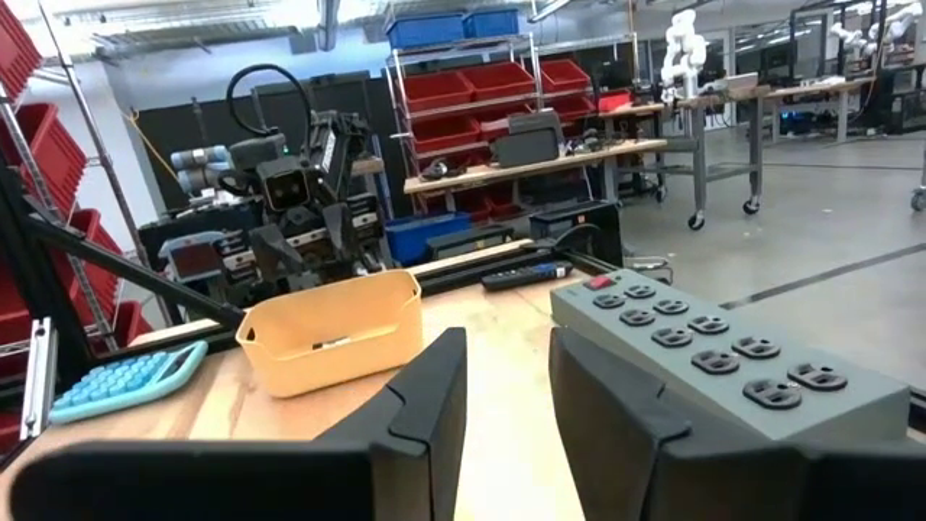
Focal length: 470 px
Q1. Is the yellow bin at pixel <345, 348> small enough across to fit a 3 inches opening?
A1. No

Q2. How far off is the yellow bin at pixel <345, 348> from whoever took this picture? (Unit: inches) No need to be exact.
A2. 19 inches

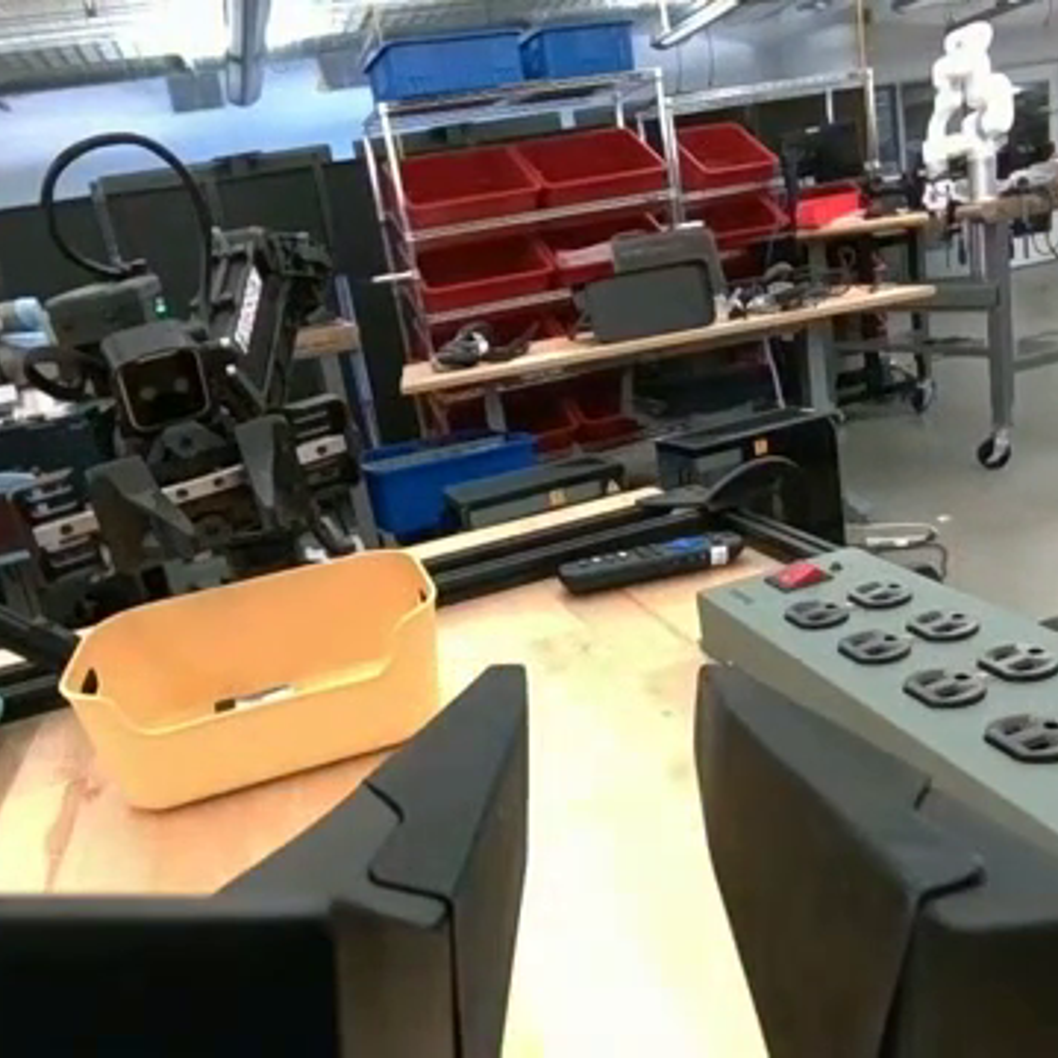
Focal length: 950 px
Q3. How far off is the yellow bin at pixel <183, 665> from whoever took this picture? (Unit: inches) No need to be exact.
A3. 24 inches

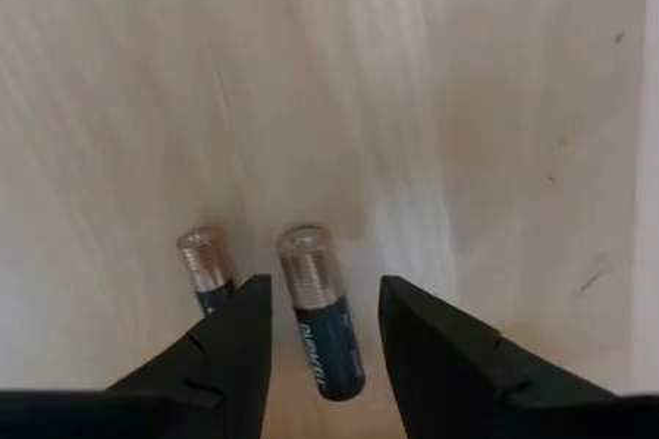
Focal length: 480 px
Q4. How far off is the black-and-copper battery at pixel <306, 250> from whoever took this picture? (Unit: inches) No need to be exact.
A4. 5 inches

